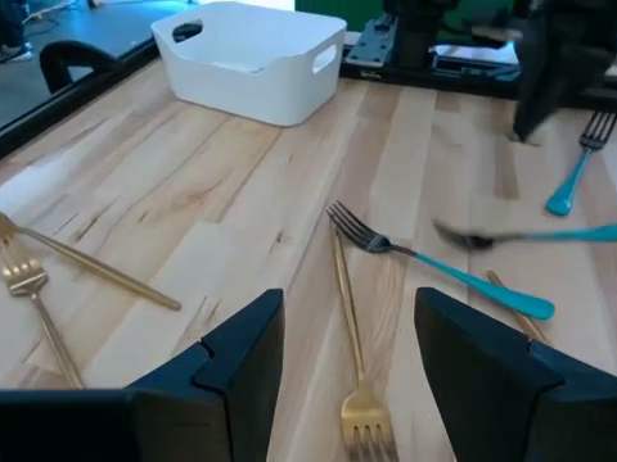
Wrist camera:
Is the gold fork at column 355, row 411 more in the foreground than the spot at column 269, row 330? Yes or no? no
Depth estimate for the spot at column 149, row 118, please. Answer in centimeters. 47.7 centimeters
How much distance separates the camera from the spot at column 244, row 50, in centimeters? 55.4 centimeters
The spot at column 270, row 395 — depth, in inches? 3.5 inches
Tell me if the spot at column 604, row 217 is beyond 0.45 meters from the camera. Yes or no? no
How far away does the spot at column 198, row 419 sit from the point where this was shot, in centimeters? 4.9 centimeters
